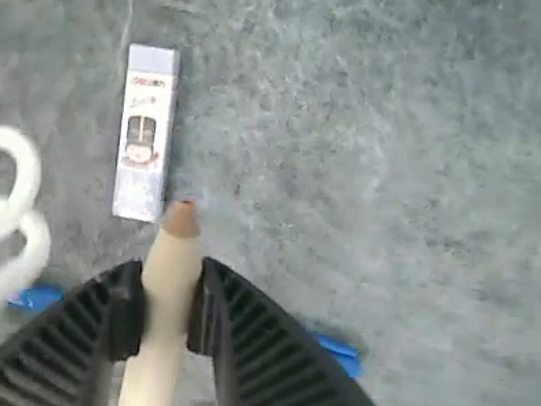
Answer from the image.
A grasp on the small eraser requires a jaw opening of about 2 cm.
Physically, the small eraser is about 6 cm in length.
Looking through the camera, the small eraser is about 21 cm away.
